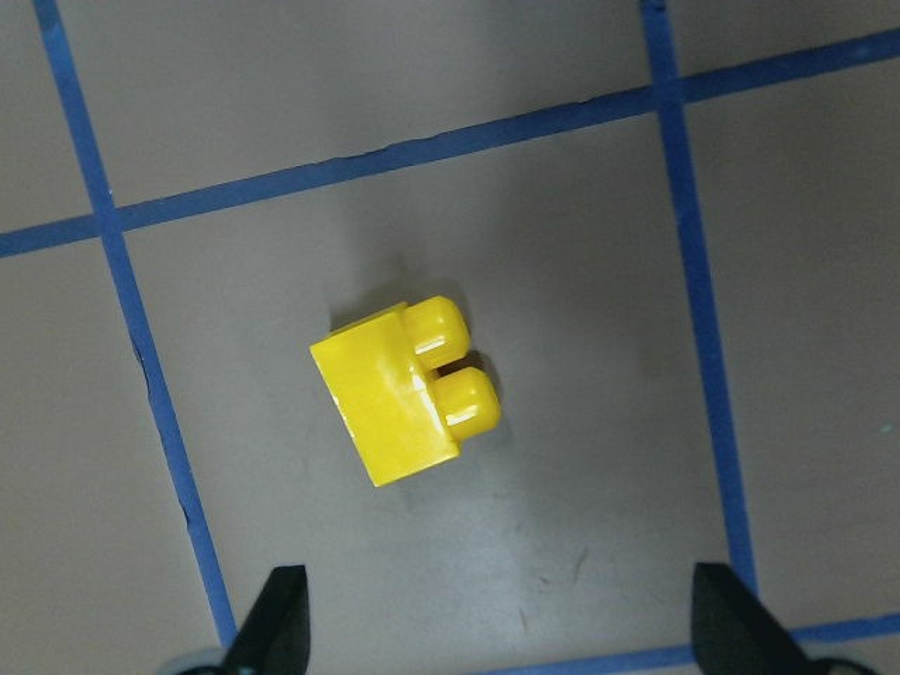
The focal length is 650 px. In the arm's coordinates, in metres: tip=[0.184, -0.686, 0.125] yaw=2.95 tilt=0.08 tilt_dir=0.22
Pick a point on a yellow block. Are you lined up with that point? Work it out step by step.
Yellow block: at (408, 415)
Going straight down, the gripper lands at: (506, 431)
Gap right in the image ≈ -0.037 m
Gap up in the image ≈ 0.015 m
Image right, in the arm's axes = (cos(yaw), sin(yaw)) = (cos(2.95), sin(2.95)) = (-0.982, 0.190)
Image up, in the arm's axes = (-sin(yaw), cos(yaw)) = (-0.190, -0.982)
Move = gap right × image right + gap up × image up = -0.037 × (-0.982, 0.190) + 0.015 × (-0.190, -0.982) = (0.033, -0.022) m
New position = tip + move = (0.184, -0.686) + (0.033, -0.022) = (0.217, -0.708) m
Length of the move = √(0.033² + (-0.022)²) = 0.040 m
Lined up (within 0.02 m)? 0.040 ≥ 0.02, so no
